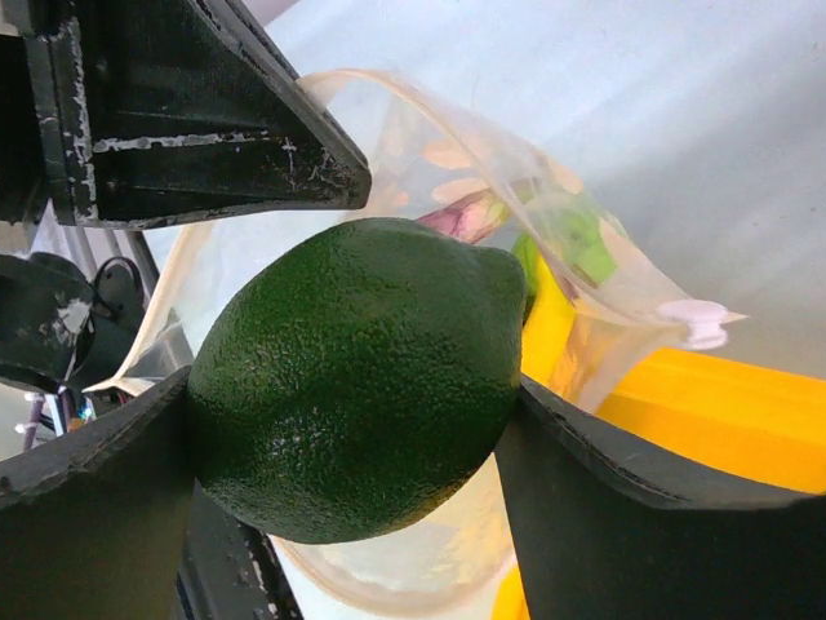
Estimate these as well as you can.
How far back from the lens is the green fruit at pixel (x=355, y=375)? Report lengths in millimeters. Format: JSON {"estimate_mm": 100}
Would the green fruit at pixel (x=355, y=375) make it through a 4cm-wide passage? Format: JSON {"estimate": false}
